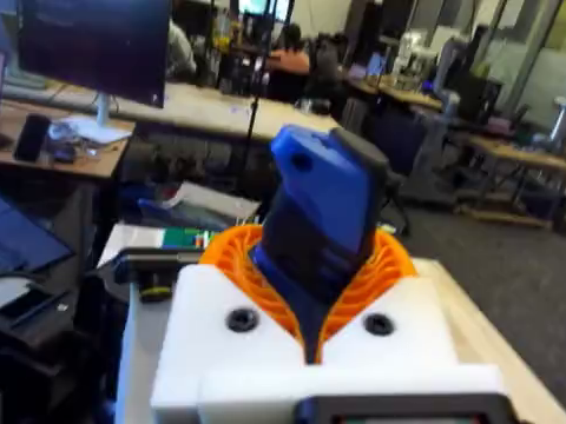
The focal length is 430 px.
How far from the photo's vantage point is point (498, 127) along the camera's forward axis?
468.9 centimetres

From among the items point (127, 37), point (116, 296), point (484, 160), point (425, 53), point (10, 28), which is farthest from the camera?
point (425, 53)

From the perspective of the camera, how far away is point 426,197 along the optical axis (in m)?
4.392

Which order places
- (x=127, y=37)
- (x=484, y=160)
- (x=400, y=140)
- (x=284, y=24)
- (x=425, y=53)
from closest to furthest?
1. (x=127, y=37)
2. (x=400, y=140)
3. (x=284, y=24)
4. (x=484, y=160)
5. (x=425, y=53)

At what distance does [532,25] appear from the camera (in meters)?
5.521

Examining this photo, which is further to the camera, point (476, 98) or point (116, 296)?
point (476, 98)

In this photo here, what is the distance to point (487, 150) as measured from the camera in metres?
4.187

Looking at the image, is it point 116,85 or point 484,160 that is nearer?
point 116,85

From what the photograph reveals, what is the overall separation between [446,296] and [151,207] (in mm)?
731

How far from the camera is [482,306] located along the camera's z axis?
108.53 inches

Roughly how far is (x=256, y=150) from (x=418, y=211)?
7.315 feet

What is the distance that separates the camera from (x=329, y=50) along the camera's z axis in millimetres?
4734

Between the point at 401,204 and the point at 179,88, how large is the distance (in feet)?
7.910

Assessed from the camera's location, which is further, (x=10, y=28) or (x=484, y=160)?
(x=484, y=160)

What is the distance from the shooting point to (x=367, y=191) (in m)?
0.143

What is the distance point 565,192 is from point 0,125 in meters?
5.175

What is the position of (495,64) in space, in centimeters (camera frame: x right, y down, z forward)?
(298.7, -208.1, 587.2)

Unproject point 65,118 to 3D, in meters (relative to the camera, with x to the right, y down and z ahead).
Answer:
(-0.854, -0.370, 1.737)

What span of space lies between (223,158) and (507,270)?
241.2 centimetres

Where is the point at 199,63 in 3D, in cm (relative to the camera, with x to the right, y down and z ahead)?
(-62.3, -112.5, 326.6)

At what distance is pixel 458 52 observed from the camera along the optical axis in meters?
4.899

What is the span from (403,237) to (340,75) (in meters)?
2.364

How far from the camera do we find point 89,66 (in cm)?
164.9
